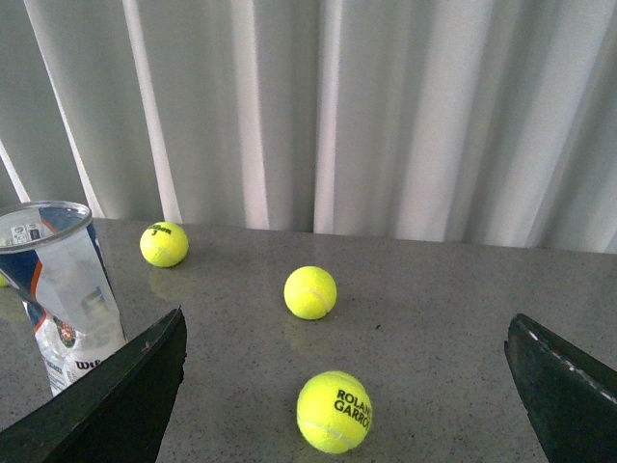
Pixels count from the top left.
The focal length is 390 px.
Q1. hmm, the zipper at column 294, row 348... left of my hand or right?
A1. no zipper in view

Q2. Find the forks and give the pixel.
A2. not in frame

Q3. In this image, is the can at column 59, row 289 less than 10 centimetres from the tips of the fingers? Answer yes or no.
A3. no

